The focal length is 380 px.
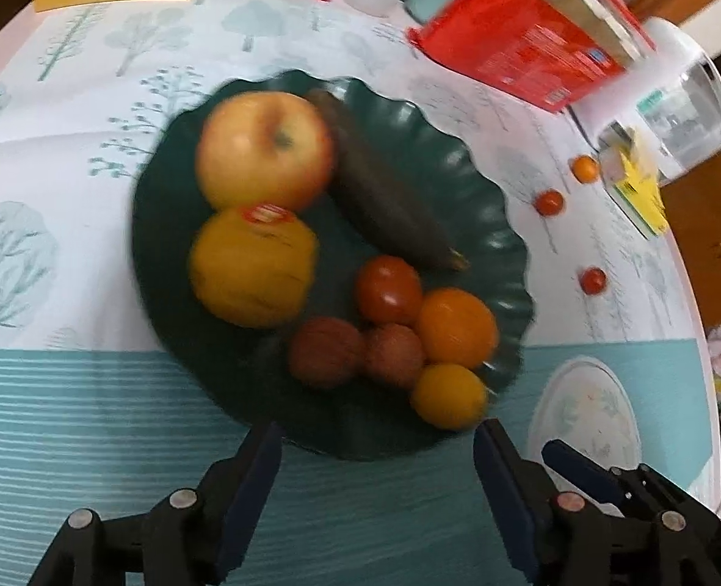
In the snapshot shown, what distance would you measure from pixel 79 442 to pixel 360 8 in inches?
18.99

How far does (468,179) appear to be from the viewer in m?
0.261

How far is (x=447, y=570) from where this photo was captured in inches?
6.51

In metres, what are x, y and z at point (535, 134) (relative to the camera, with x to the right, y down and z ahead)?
(0.216, -0.206, 0.409)

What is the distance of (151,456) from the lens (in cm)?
13.3

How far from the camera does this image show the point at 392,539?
0.162m

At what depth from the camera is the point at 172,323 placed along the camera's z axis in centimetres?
13.8

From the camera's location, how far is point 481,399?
16.2 centimetres

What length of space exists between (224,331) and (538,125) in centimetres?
47.3

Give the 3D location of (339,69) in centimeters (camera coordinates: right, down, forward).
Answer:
(-1.9, -19.5, 28.5)

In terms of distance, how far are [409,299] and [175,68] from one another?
0.771 feet

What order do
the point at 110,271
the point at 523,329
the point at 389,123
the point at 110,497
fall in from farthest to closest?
the point at 389,123 > the point at 523,329 > the point at 110,271 > the point at 110,497

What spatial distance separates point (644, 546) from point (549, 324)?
242 mm

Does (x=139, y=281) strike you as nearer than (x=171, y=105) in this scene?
Yes

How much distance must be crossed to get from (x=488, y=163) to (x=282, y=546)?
336 millimetres

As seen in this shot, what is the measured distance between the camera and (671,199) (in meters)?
1.468

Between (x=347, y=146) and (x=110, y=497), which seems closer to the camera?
(x=110, y=497)

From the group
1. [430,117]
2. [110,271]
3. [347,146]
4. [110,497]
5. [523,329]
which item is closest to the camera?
[110,497]

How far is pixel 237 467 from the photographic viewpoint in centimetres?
8.4

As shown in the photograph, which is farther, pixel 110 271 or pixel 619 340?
pixel 619 340

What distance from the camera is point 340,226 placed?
0.211 m

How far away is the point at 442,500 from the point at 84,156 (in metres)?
0.286

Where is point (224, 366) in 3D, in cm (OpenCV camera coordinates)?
(-5.6, 2.9, 14.5)
